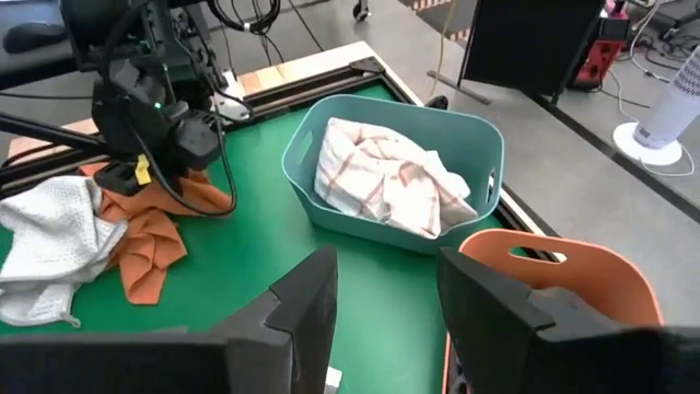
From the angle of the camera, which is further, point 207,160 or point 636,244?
point 636,244

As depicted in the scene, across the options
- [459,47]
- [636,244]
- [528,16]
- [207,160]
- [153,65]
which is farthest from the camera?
[459,47]

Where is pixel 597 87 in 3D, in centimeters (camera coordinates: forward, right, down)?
(204.9, 142.2, -65.4)

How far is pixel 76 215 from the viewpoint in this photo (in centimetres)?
46.2

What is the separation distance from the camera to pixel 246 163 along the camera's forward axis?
63.2 centimetres

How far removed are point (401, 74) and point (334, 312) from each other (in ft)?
7.738

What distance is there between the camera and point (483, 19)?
1.832m

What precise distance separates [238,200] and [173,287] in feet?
0.533

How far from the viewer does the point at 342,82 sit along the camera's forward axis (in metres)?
0.751

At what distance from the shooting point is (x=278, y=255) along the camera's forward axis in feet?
1.688

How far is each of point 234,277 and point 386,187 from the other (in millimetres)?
246

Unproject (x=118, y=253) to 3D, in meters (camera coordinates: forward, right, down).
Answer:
(0.495, -0.333, 0.077)

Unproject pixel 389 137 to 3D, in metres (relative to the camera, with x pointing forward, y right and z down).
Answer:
(0.515, 0.052, -0.089)

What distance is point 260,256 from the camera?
1.687 ft

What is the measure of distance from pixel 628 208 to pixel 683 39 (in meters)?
1.710

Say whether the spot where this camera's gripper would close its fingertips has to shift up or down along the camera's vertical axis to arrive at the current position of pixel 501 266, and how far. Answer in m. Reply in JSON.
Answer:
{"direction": "down", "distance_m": 0.062}

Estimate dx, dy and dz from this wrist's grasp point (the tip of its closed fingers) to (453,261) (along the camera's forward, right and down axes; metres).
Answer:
(-0.018, 0.015, -0.002)

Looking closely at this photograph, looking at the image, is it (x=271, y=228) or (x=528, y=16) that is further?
(x=528, y=16)

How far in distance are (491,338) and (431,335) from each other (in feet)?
1.302

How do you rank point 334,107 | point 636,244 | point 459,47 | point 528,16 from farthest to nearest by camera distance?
point 459,47
point 528,16
point 636,244
point 334,107

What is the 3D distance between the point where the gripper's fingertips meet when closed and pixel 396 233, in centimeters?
35.6

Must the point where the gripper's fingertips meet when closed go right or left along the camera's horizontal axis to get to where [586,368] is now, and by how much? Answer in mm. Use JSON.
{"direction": "right", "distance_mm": 20}

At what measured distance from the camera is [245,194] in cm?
58.7

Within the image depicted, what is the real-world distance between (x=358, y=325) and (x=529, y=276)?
21.7cm

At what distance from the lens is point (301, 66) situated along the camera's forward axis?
2.613ft

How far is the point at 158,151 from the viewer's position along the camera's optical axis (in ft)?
1.421

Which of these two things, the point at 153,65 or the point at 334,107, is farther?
the point at 334,107
